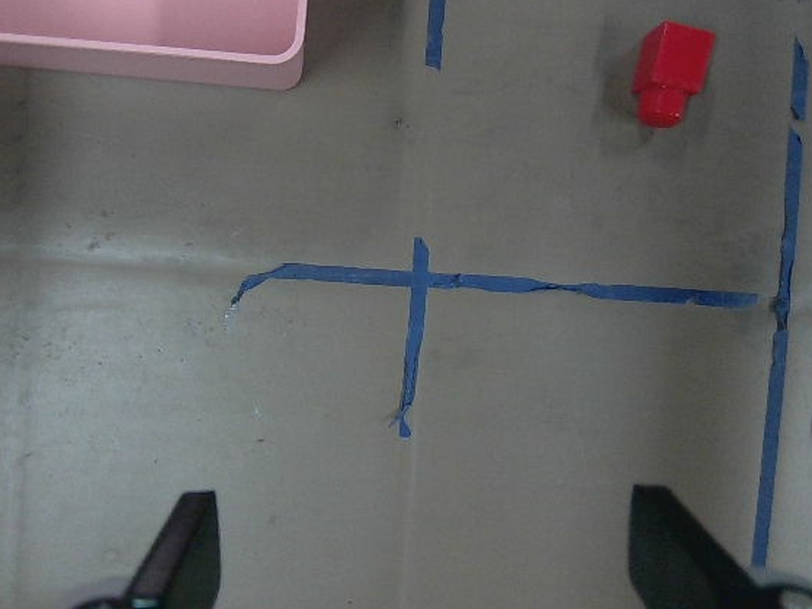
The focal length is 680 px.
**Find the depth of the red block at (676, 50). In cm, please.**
Around 39.8 cm.

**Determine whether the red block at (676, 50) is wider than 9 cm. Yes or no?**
No

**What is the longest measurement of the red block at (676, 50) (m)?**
About 0.060 m, I think.

